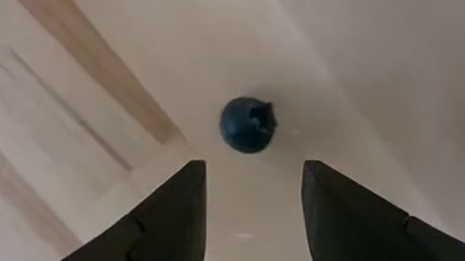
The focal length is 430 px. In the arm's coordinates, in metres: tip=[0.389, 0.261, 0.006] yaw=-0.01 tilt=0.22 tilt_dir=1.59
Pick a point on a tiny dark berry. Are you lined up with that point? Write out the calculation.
Tiny dark berry: pixel (247, 125)
Where the gripper would land: (258, 167)
Offset right in the picture ≈ -0.004 m
Offset up in the picture ≈ 0.014 m
Picture right, in the arm's axes = (cos(yaw), sin(yaw)) = (cos(-0.01), sin(-0.01)) = (1.000, -0.010)
Picture up, in the arm's axes = (-sin(yaw), cos(yaw)) = (0.010, 1.000)
Move = offset right × picture right + offset up × picture up = -0.004 × (1.000, -0.010) + 0.014 × (0.010, 1.000) = (-0.004, 0.014) m
Goal = tip + move = (0.389, 0.261) + (-0.004, 0.014) = (0.385, 0.275) m
Distance to move = √((-0.004)² + 0.014²) = 0.015 m
Lined up (within 0.02 m)? 0.015 < 0.02, so yes
